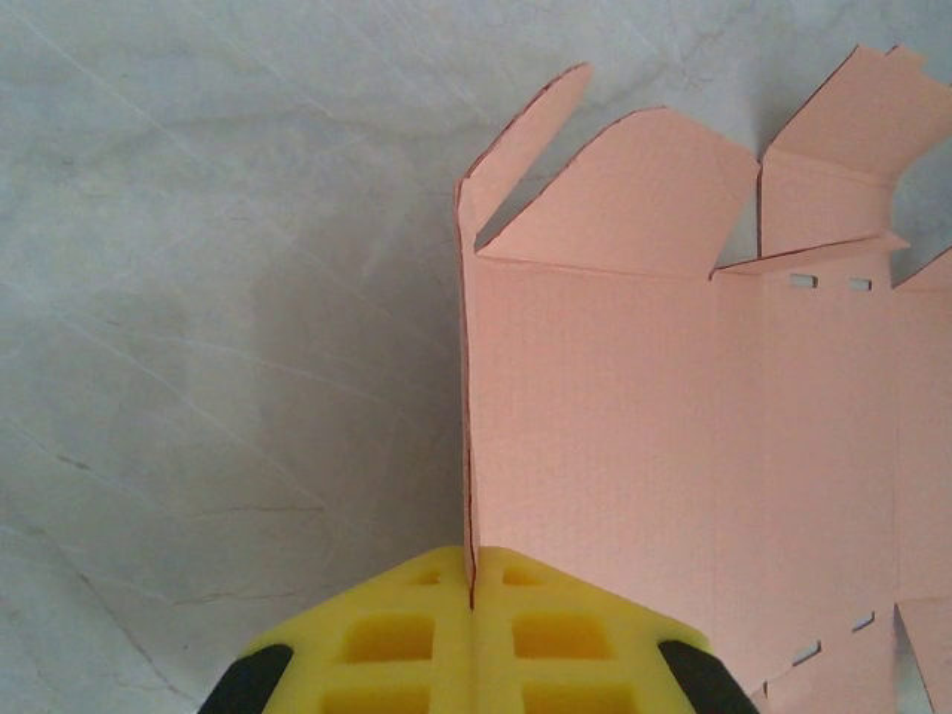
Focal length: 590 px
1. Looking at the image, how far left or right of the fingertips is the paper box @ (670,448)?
5.9 centimeters to the right
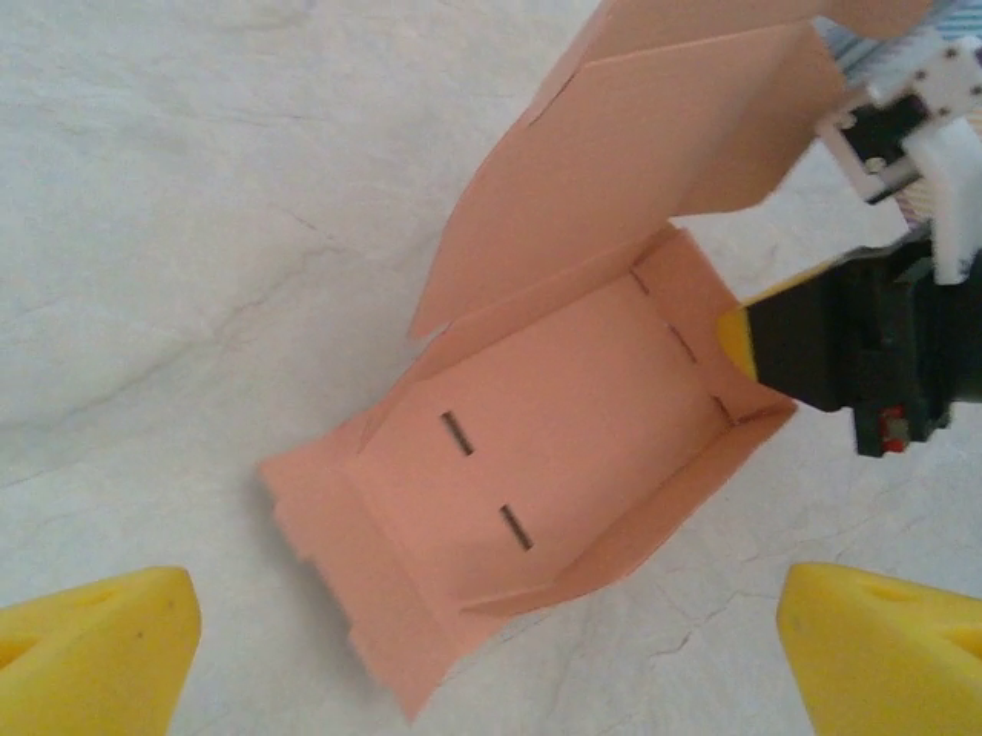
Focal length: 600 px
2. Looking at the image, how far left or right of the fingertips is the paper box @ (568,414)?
4.0 centimeters to the right
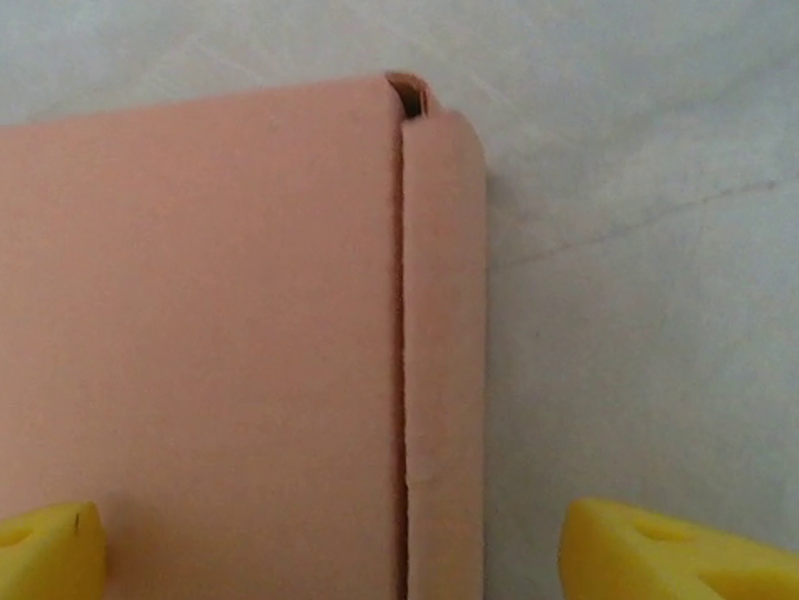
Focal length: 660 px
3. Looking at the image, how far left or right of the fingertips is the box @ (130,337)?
2.9 centimeters to the left
